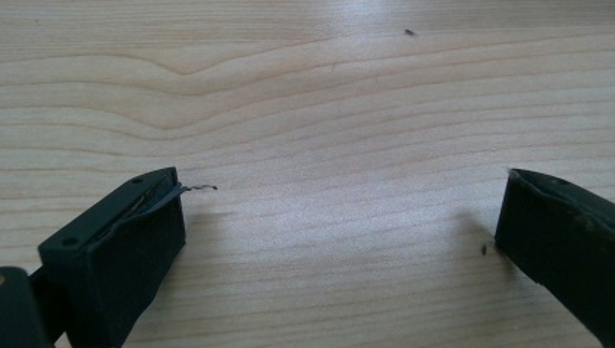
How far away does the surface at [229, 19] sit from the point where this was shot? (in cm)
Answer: 14 cm
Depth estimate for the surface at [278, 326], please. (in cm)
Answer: 9 cm
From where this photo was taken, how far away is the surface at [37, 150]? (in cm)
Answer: 11 cm
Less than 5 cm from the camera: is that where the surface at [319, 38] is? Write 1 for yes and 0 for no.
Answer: 0
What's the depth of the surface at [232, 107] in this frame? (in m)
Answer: 0.12 m
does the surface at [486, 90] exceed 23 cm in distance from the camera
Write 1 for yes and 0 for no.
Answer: 0
